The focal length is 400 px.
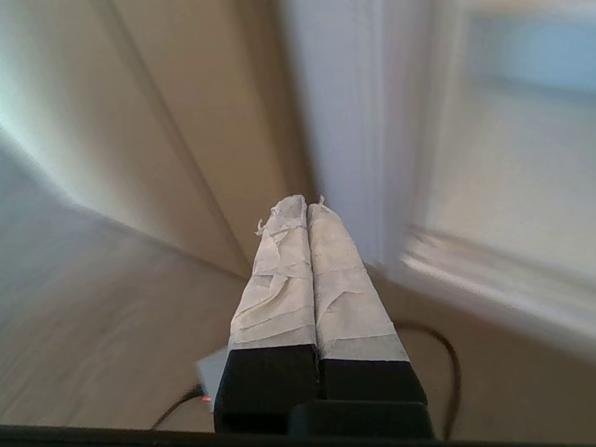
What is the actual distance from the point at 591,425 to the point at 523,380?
0.102 metres

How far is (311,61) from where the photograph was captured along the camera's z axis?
48.2cm

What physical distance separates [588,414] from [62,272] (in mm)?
1126

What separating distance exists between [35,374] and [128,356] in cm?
21.5

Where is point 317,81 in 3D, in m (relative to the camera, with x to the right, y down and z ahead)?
(0.023, -0.175, 0.504)

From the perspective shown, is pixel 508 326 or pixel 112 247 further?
pixel 112 247

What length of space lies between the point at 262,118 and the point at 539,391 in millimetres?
627

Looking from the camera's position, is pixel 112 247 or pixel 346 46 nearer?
pixel 346 46

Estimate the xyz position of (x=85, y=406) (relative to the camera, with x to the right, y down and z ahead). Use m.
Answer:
(-0.423, 0.364, 0.761)

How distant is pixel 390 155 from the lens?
56.3 centimetres

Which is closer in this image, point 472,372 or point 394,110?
point 394,110

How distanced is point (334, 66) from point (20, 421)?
881 mm

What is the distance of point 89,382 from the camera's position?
792mm

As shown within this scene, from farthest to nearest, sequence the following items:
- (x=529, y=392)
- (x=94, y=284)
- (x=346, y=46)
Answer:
(x=94, y=284), (x=529, y=392), (x=346, y=46)

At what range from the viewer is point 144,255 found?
0.991 metres

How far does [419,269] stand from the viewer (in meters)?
0.800

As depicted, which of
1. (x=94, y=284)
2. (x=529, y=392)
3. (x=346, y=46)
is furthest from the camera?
(x=94, y=284)

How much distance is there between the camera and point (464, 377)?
28.02 inches

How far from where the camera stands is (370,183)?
62.4 centimetres

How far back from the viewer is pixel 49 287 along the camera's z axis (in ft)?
3.184

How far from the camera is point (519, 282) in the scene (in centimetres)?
72.2

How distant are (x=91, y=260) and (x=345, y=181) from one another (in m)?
0.731

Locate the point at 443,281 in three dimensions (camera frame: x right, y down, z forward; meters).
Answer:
(0.275, 0.111, 0.792)
